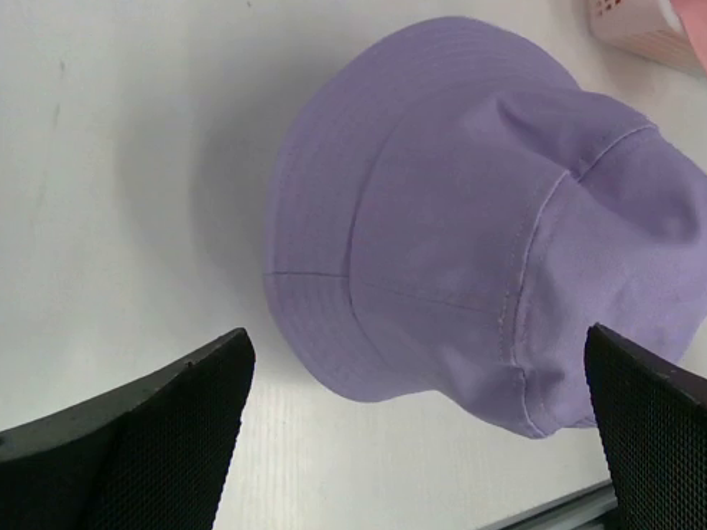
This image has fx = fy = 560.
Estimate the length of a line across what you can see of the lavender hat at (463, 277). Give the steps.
Actual span ≈ 18.5 cm
Opposite edges: (383, 400), (585, 91)
Apparent span = √((585 − 383)² + (400 − 91)²) = 369 px
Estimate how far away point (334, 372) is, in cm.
28.8
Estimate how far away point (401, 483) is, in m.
0.413
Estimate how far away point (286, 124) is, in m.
0.384
